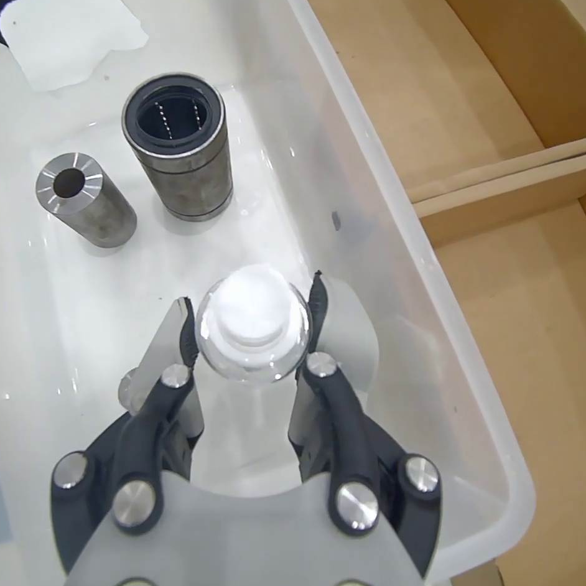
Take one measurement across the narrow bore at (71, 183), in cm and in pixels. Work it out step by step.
Actual size ≈ 1.6 cm
Edges: (53, 183), (84, 183)
Apparent size = 84 − 53 = 31 px
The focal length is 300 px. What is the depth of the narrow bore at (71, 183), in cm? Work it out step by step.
Distance = focal length × actual size / apparent size = 300 × 1.6 / 31 = 15.5 cm
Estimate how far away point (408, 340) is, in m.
0.124
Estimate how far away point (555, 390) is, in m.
0.186
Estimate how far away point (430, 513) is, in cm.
6.1
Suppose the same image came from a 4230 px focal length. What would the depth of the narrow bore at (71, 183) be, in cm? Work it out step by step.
Distance = focal length × actual size / apparent size = 4230 × 1.6 / 31 = 218.3 cm
